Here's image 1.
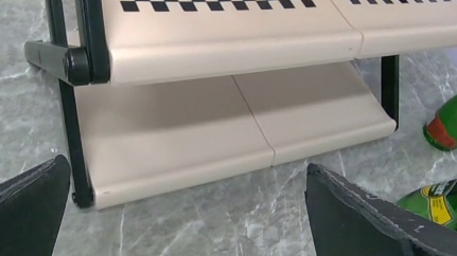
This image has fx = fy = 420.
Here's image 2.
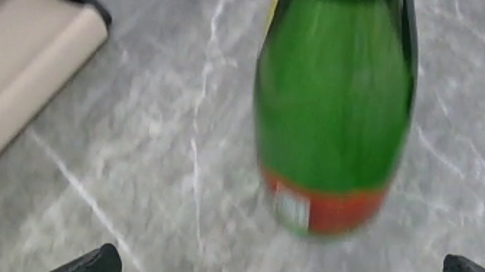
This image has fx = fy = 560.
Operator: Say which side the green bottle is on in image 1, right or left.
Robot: right
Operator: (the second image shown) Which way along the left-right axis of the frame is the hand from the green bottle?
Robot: left
